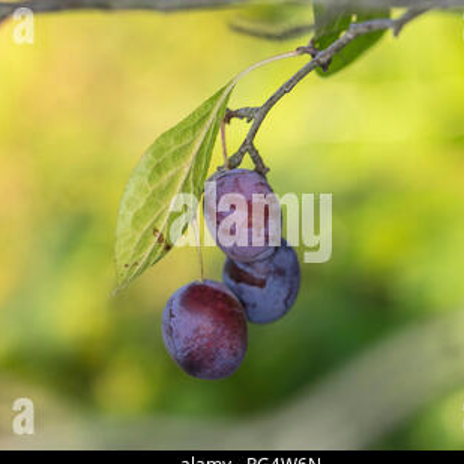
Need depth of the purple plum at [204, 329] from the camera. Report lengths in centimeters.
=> It's about 35.3 cm away.
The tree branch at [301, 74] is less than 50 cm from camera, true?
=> Yep.
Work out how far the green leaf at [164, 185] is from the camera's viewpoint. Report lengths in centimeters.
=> Close to 31.6 cm.
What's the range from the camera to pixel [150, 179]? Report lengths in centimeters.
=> It's about 31.5 cm away.
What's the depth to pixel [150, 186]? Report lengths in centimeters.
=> I'd say 31.5 cm.
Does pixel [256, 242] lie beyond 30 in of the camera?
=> Nope.
